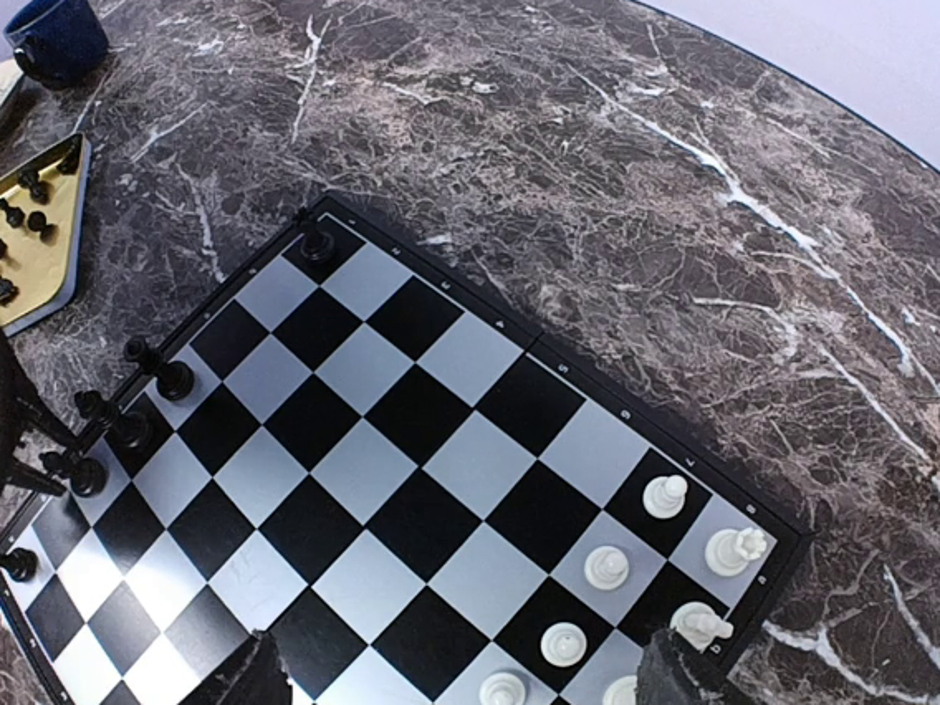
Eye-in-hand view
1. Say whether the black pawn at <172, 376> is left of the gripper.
Yes.
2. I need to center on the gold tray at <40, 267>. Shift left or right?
left
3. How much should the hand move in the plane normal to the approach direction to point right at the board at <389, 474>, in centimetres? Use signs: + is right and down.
[-2.9, 4.0]
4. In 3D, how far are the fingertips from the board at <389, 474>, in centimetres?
12.8
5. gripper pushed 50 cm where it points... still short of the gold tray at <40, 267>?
No.
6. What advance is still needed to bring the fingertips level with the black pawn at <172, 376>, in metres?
0.151
